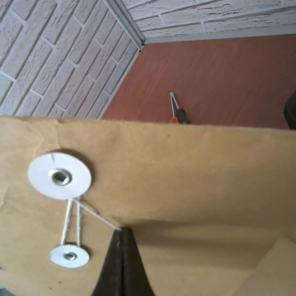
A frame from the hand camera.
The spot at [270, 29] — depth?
0.388m

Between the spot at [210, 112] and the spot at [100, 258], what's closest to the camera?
the spot at [100, 258]

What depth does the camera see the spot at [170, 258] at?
0.108m

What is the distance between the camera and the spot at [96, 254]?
0.103m

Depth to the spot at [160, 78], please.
0.517m

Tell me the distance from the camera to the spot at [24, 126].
0.056m

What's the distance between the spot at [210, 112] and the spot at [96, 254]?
0.357m

